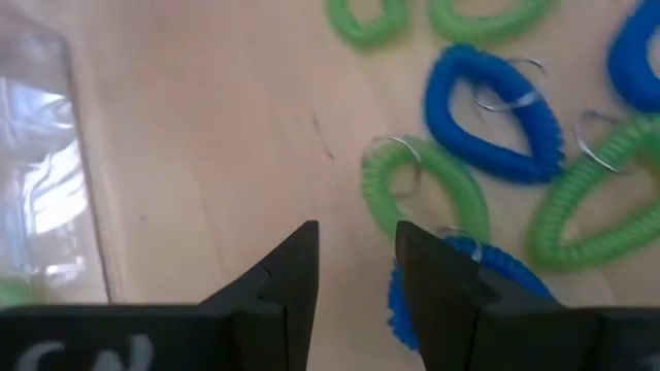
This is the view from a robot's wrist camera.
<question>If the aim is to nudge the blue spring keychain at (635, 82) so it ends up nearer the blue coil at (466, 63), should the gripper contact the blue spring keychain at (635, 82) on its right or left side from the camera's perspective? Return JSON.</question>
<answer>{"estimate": "right"}</answer>
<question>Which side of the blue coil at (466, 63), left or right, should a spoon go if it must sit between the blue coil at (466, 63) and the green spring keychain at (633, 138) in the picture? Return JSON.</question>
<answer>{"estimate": "right"}</answer>
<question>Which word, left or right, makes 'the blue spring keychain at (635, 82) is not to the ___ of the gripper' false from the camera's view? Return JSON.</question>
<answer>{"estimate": "right"}</answer>
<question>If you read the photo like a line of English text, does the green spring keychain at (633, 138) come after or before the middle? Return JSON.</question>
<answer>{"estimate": "after"}</answer>
